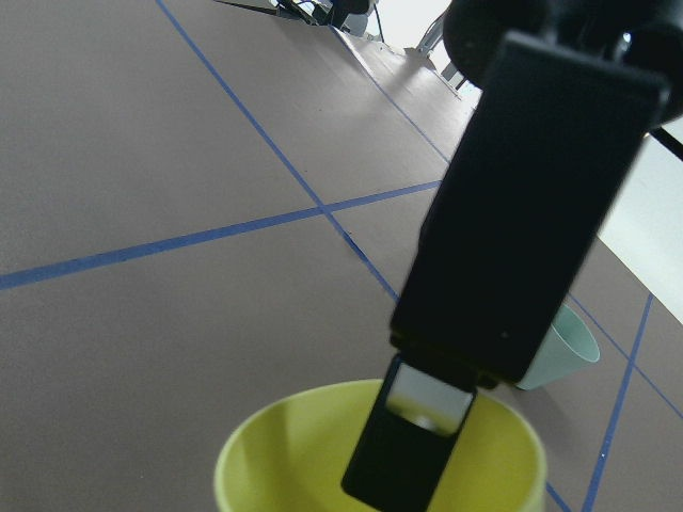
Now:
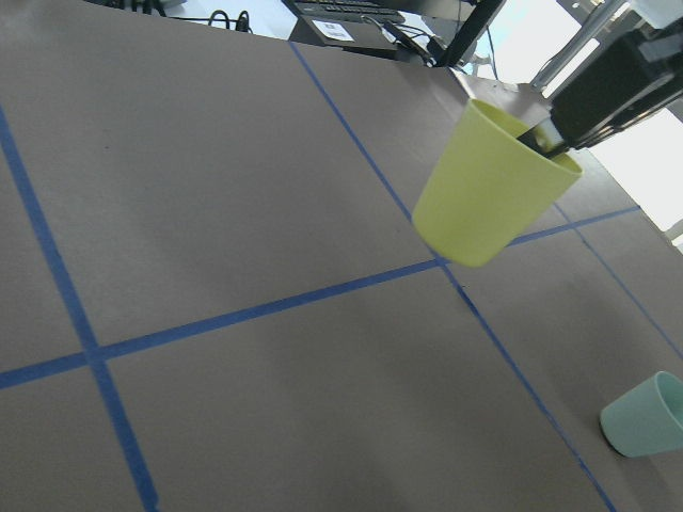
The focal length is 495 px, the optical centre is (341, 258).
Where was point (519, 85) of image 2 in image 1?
[406, 50]
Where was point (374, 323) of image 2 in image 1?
[246, 270]
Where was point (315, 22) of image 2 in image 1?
out of view
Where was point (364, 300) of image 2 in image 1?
[235, 246]
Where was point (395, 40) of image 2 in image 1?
[278, 3]
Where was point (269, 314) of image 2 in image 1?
[112, 261]
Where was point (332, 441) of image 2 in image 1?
[193, 395]
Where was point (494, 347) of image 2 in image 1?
[385, 291]
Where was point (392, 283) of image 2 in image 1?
[268, 229]
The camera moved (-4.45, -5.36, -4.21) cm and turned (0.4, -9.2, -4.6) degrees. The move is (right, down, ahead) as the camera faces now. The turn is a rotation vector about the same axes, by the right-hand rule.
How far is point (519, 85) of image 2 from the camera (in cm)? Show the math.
Same point in image 1: (406, 50)
Lens distortion: small
With the camera's turn undone = (406, 50) rotated by (-0.4, 9.2, 4.6) degrees = (506, 56)
Parallax in y = 56 − 85 = -29 px
Pixels from centre = 56 − 258 = -202 px
Depth = (focal length × move down − pixels from centre × move ahead) ÷ parallax = (495 × (-5.36) − (-202) × (-4.21)) ÷ (-29) = (-2653.2 − 850.42) ÷ (-29) = -3503.62 ÷ (-29) = 120.8 cm
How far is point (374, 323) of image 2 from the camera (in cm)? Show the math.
Same point in image 1: (246, 270)
Lens distortion: small
With the camera's turn undone = (246, 270) rotated by (-0.4, 9.2, 4.6) degrees = (326, 269)
Parallax in y = 269 − 323 = -54 px
Pixels from centre = 269 − 258 = 11 px
Depth = (focal length × move down − pixels from centre × move ahead) ÷ parallax = (495 × (-5.36) − 11 × (-4.21)) ÷ (-54) = (-2653.2 − (-46.31)) ÷ (-54) = -2606.89 ÷ (-54) = 48.3 cm
